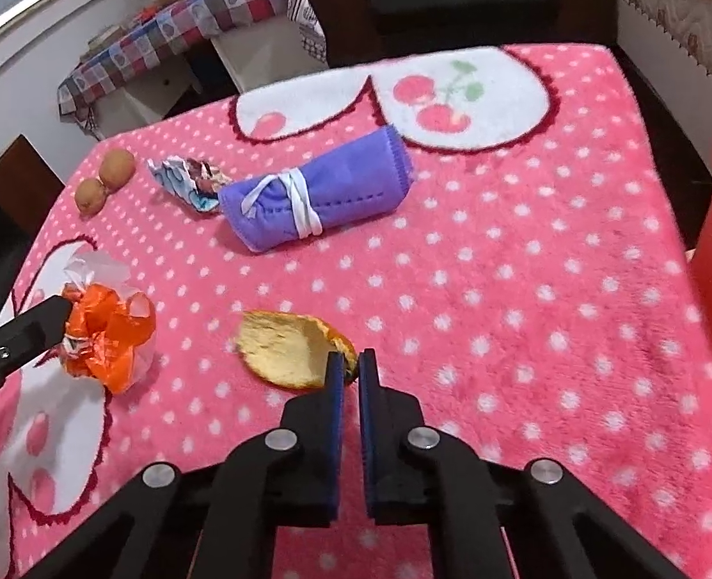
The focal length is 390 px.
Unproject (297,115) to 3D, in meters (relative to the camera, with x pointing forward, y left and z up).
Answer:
(0.266, 0.043, 0.126)

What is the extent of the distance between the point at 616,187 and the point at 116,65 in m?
1.72

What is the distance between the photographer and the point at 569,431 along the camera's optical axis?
11.1 cm

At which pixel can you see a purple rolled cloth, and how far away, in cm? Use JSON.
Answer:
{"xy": [317, 209], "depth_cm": 18.3}

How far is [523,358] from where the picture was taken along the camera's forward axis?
13.2 cm

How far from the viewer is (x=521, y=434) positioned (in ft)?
0.39

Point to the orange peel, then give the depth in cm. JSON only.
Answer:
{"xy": [292, 357], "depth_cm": 15.5}

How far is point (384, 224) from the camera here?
0.19m

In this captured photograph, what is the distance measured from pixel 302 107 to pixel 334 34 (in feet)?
3.18

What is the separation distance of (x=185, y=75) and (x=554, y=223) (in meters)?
2.04

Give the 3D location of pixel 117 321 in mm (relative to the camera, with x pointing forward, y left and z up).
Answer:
(140, 97, -14)

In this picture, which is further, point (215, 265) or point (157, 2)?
point (157, 2)

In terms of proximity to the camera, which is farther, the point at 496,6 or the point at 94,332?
the point at 496,6

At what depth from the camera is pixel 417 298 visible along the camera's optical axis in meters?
0.16

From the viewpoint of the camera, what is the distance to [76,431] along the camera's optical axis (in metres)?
0.17

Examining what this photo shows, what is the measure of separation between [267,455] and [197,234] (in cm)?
18.8

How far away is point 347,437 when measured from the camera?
0.447ft

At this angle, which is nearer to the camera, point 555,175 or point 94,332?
point 94,332

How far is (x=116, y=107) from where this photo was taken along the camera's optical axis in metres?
1.40
